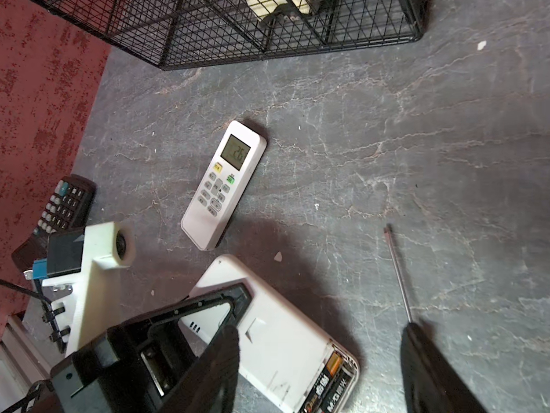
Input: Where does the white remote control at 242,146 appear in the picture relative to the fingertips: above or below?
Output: above
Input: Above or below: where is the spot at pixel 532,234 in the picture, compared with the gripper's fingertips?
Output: above
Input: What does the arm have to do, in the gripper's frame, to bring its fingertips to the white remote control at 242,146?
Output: left 7.4 cm, then down 3.1 cm, then forward 23.4 cm
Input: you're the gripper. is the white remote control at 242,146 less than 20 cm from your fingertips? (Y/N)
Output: N
